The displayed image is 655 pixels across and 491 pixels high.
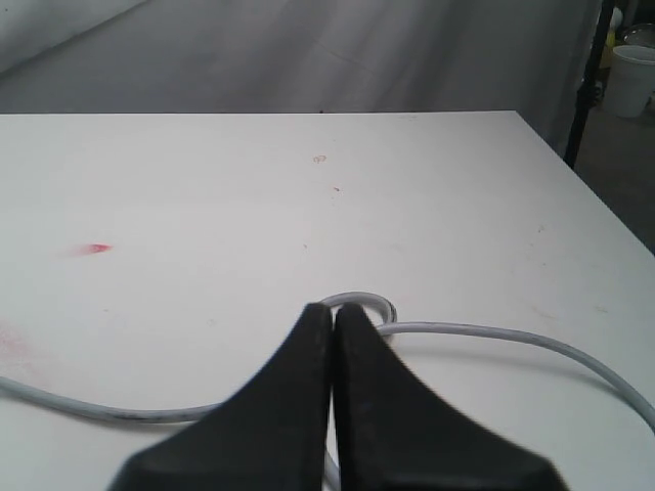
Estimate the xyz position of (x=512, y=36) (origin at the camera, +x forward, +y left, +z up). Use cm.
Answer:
(94.6, -34.6, 34.6)

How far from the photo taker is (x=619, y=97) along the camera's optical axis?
254.7 centimetres

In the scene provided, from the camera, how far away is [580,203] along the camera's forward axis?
1.652ft

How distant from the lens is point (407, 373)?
0.276 ft

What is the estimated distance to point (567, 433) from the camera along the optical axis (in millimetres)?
296

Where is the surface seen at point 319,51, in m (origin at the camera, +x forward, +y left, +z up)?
(0.936, 0.012, 0.316)

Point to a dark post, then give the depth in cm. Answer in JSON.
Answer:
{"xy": [588, 72], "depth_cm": 93.3}

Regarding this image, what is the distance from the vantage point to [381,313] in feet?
1.224

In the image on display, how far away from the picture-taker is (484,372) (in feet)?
1.084

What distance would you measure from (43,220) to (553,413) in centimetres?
43.8

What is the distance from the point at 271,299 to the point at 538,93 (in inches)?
33.21

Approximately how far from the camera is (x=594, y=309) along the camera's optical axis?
37.9 cm

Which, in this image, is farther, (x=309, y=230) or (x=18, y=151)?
(x=18, y=151)

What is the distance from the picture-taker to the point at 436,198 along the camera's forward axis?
50.7 centimetres

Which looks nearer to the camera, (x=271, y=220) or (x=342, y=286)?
(x=342, y=286)

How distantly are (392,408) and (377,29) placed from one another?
93.1 centimetres

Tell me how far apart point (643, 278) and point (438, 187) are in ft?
0.646

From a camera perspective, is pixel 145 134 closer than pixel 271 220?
No
